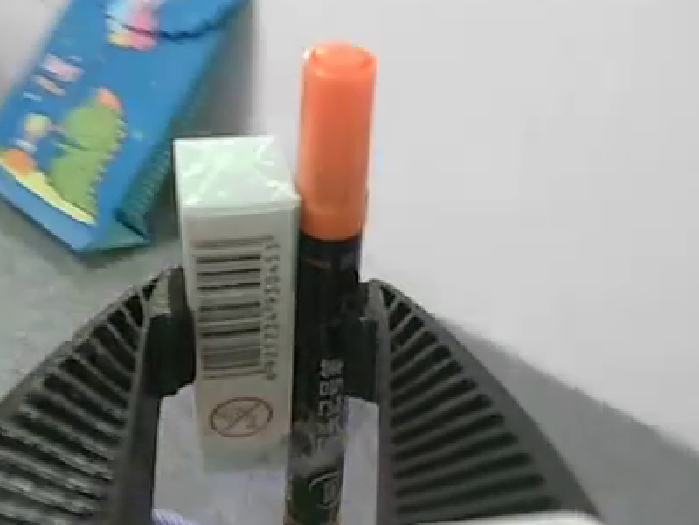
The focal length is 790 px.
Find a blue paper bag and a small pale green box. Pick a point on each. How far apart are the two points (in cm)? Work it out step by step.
Blue paper bag: at (112, 119), depth ≈ 69.4 cm
Small pale green box: at (235, 277), depth ≈ 11.6 cm
Offset across the image ≈ 17.0 cm
Depth offset = 69.4 - 11.6 = 57.8 cm
Distance = sqrt(offset across the image^2 + depth offset^2) = sqrt(17.0^2 + 57.8^2) = 60.2 cm
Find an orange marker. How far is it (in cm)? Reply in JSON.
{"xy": [329, 200], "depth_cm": 11.2}
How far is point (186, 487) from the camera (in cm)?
45.7
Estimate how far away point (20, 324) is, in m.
0.582
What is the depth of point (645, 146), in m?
0.506
